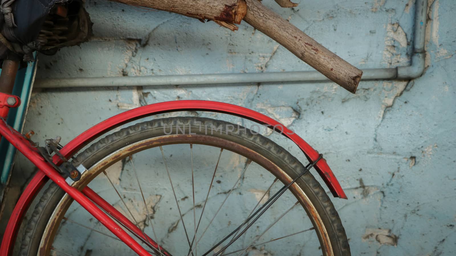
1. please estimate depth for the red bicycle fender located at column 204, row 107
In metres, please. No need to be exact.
~0.84 m.
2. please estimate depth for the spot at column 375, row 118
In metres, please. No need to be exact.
~1.11 m.
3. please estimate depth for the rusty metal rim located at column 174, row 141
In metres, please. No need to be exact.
~0.83 m.
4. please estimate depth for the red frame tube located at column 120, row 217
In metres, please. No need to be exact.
~0.90 m.
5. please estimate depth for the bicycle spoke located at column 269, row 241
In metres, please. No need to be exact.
~0.85 m.
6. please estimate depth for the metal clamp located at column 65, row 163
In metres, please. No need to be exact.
~0.82 m.
